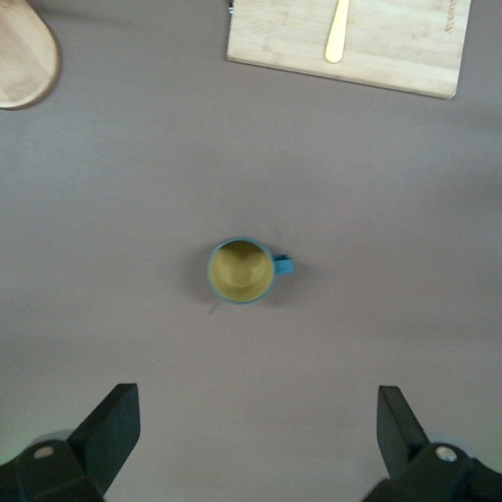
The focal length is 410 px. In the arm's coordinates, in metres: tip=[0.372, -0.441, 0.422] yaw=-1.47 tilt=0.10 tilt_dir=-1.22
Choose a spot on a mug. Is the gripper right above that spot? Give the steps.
Mug: pixel (244, 269)
Going straight down, the gripper lands at: (249, 286)
Error right in the picture ≈ -0.006 m
Error up in the picture ≈ 0.021 m
Picture right, in the arm's axes = (cos(yaw), sin(yaw)) = (cos(-1.47), sin(-1.47)) = (0.101, -0.995)
Picture up, in the arm's axes = (-sin(yaw), cos(yaw)) = (0.995, 0.101)
Move = error right × picture right + error up × picture up = -0.006 × (0.101, -0.995) + 0.021 × (0.995, 0.101) = (0.020, 0.008) m
Target = tip + move = (0.372, -0.441) + (0.020, 0.008) = (0.392, -0.433) m
Length of the move = √(0.020² + 0.008²) = 0.022 m
Lined up (within 0.02 m)? 0.022 ≥ 0.02, so no
